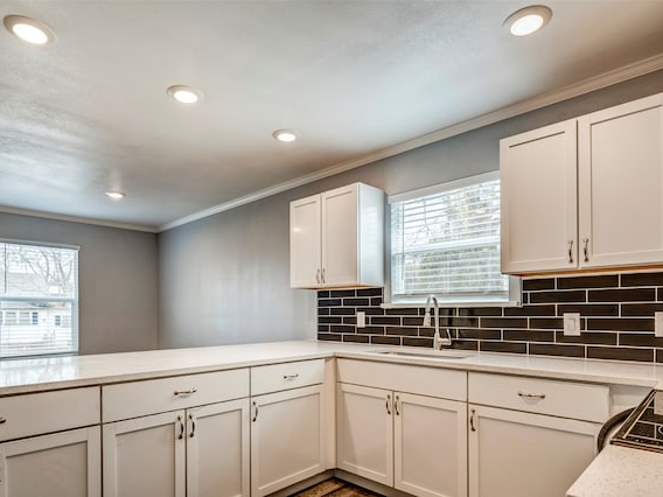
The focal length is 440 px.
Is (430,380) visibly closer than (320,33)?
No

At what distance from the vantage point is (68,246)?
17.7 ft

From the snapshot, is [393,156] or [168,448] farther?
[393,156]

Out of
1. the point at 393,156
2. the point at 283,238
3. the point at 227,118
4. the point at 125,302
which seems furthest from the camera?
the point at 125,302

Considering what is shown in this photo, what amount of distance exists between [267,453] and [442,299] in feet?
4.80

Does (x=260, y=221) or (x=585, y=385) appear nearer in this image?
(x=585, y=385)

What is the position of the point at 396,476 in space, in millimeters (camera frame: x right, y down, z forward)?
(361, 1279, 2486)

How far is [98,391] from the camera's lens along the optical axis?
1.80 meters

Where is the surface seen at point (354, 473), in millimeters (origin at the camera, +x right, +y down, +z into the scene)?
(137, 1368, 2694)

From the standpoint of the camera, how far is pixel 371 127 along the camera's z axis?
2.95 meters

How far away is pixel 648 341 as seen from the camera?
7.04ft

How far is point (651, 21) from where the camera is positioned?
189 cm

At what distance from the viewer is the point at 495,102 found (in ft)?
8.51

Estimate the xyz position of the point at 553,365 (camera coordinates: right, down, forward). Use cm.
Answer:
(104, 55, 209)

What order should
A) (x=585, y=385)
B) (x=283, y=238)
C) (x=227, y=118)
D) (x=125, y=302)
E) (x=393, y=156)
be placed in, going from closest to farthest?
(x=585, y=385), (x=227, y=118), (x=393, y=156), (x=283, y=238), (x=125, y=302)

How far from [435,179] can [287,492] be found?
221 centimetres

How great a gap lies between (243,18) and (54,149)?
224 centimetres

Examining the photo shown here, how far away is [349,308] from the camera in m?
3.56

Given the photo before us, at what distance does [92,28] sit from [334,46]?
3.38ft

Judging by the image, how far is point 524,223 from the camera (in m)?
2.29

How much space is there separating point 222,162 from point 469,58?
2165 mm

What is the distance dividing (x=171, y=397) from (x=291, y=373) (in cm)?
75

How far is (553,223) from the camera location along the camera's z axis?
2.19m
